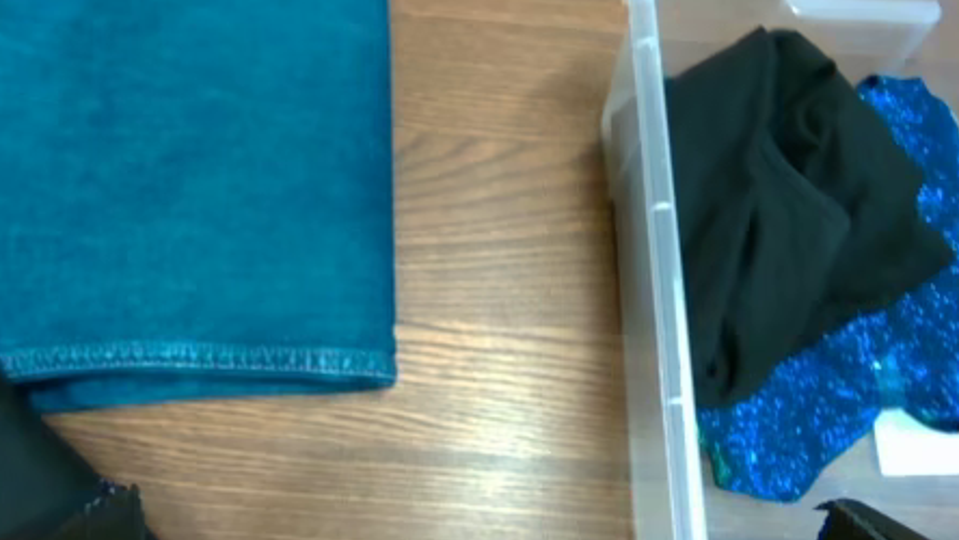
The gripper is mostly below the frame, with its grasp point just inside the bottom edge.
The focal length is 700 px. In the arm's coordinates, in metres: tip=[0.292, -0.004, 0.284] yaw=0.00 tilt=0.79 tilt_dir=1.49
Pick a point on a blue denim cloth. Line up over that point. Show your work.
Blue denim cloth: pixel (173, 147)
Where the gripper would land: (426, 515)
Gap right in the image ≈ -0.136 m
Gap up in the image ≈ 0.177 m
Image right, in the arm's axes = (cos(yaw), sin(yaw)) = (cos(0.00), sin(0.00)) = (1.000, 0.000)
Image up, in the arm's axes = (-sin(yaw), cos(yaw)) = (0.000, 1.000)
Move = gap right × image right + gap up × image up = -0.136 × (1.000, 0.000) + 0.177 × (0.000, 1.000) = (-0.136, 0.177) m
New position = tip + move = (0.292, -0.004) + (-0.136, 0.177) = (0.156, 0.173) m
Distance to move = √((-0.136)² + 0.177²) = 0.223 m
Already lined up (within 0.02 m)? 0.223 ≥ 0.02, so no
